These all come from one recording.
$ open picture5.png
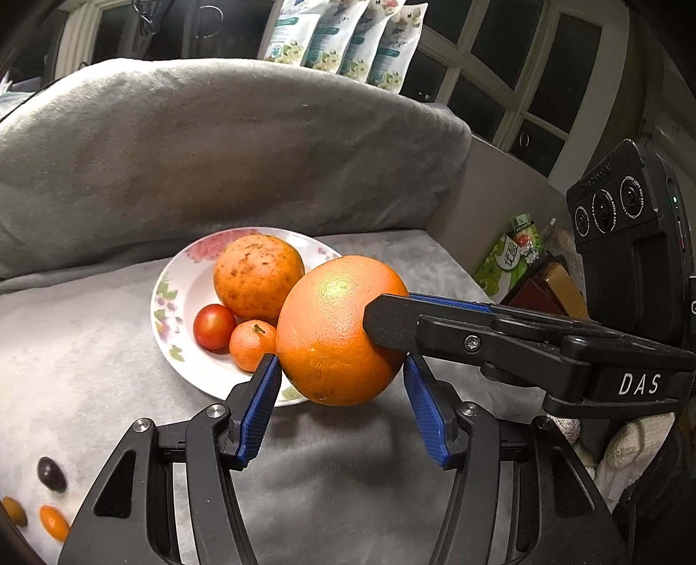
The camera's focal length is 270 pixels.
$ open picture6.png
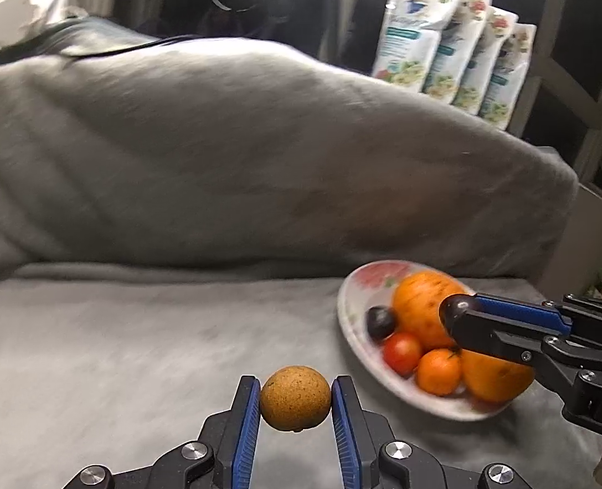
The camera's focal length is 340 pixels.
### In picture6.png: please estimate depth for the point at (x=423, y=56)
About 41.2cm from the camera.

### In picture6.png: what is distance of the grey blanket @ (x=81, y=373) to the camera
Approximately 18.5cm.

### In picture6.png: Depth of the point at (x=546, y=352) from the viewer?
Approximately 10.7cm.

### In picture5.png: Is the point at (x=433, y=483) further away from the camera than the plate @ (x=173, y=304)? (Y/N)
N.

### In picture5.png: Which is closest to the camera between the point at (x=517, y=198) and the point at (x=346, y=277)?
The closer one is the point at (x=346, y=277).

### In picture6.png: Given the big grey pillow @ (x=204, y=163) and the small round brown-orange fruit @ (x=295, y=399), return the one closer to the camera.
The small round brown-orange fruit is closest.

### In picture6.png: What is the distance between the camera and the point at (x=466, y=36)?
40.5cm from the camera.

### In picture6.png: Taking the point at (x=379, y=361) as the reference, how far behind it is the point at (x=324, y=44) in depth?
About 8.3cm.

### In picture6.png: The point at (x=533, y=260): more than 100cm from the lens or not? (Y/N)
N.

